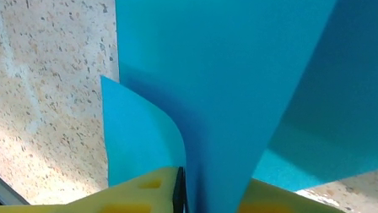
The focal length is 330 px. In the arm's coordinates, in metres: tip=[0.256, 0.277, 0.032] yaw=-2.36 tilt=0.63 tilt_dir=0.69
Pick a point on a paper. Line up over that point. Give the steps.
Paper: at (254, 23)
Where the gripper would land: (234, 140)
Error right in the image ≈ 0.006 m
Error up in the image ≈ 0.043 m
Image right, in the arm's axes = (cos(yaw), sin(yaw)) = (cos(-2.36), sin(-2.36)) = (-0.710, -0.704)
Image up, in the arm's axes = (-sin(yaw), cos(yaw)) = (0.704, -0.710)
Move = error right · image right + error up · image up = 0.006 · (-0.710, -0.704) + 0.043 · (0.704, -0.710) = (0.026, -0.035) m
Target = tip + move = (0.256, 0.277) + (0.026, -0.035) = (0.282, 0.242) m
Distance to move = √(0.026² + (-0.035)²) = 0.044 m
Lined up to begin with (within 0.02 m)? 0.044 ≥ 0.02, so no
